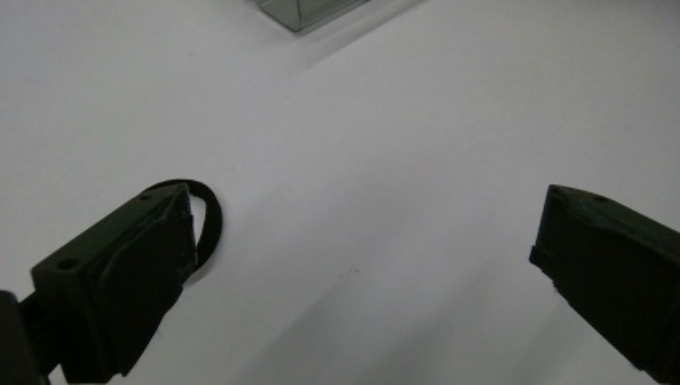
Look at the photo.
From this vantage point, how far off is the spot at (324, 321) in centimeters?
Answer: 13.1 centimeters
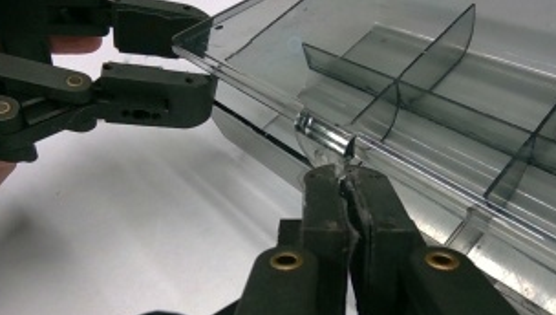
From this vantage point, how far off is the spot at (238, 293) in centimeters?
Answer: 15.8 centimeters
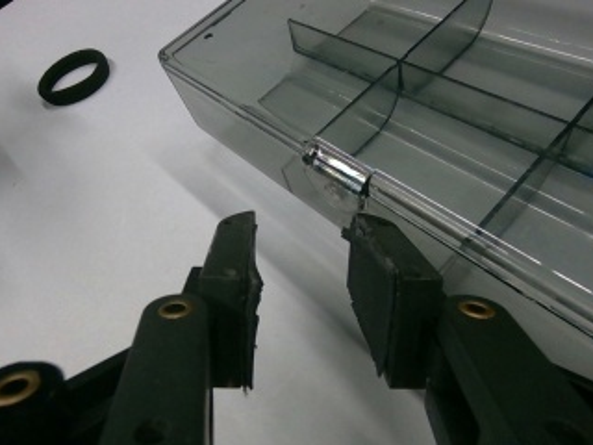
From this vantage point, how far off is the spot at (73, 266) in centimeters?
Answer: 16.4 centimeters
